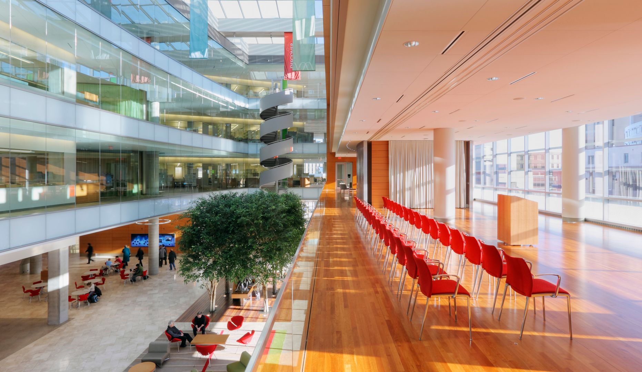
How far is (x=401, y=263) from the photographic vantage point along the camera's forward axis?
4766 mm

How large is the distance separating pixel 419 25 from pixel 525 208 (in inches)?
235

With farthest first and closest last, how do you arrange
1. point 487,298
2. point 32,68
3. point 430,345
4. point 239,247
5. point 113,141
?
point 239,247 > point 113,141 > point 32,68 > point 487,298 > point 430,345

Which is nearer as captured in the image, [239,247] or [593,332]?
[593,332]

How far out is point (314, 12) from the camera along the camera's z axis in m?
6.83

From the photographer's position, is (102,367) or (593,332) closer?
(593,332)

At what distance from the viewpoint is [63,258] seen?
11742mm

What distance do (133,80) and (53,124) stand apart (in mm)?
4374

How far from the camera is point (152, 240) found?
16.7 m

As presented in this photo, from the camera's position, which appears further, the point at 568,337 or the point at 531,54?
the point at 531,54

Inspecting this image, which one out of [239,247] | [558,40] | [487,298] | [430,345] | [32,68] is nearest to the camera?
[430,345]

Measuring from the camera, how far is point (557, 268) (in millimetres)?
6059

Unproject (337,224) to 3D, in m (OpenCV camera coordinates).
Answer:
(0.56, 1.35, 11.63)

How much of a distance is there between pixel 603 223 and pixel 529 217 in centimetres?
583

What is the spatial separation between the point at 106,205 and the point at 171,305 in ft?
17.4

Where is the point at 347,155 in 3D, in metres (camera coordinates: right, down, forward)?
(2.16, -2.56, 27.61)

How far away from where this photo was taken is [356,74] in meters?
6.29

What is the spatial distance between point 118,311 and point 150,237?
4.58 meters

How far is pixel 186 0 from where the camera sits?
1675cm

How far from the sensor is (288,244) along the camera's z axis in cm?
1475

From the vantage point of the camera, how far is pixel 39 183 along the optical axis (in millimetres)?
8383

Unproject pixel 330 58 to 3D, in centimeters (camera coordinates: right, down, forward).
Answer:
(16, -207, 541)

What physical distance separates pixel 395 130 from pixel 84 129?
397 inches
